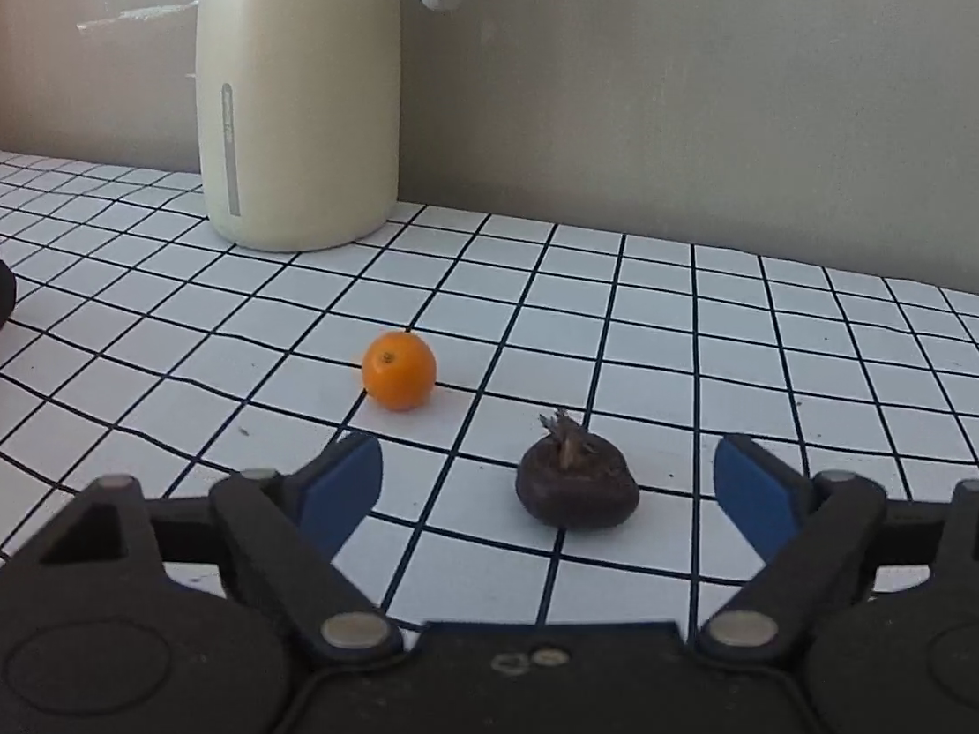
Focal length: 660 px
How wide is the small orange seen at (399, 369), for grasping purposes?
about 30 millimetres
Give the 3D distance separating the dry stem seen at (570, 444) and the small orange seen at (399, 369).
about 77 millimetres
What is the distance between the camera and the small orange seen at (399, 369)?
about 253 millimetres
